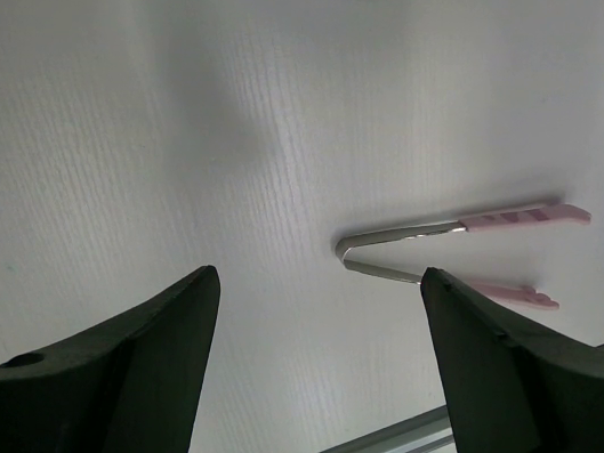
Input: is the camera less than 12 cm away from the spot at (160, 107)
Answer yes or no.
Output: no
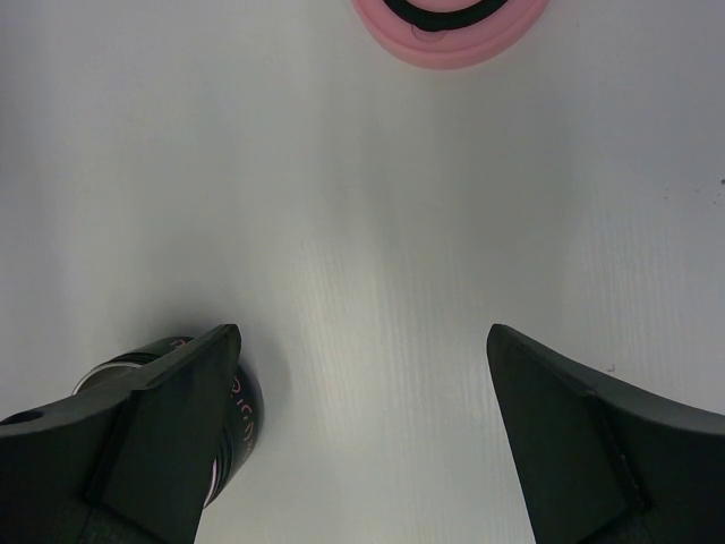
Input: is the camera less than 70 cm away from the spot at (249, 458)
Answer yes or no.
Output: yes
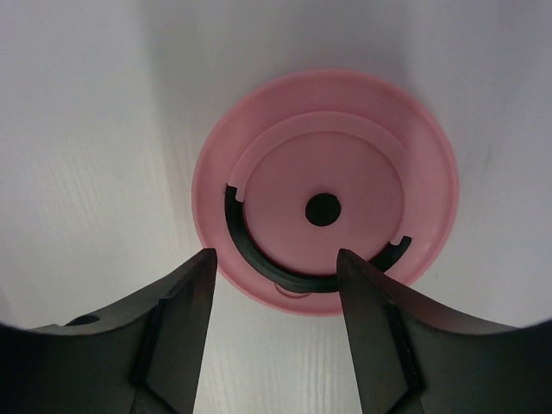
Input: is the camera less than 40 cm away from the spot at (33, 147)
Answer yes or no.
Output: yes
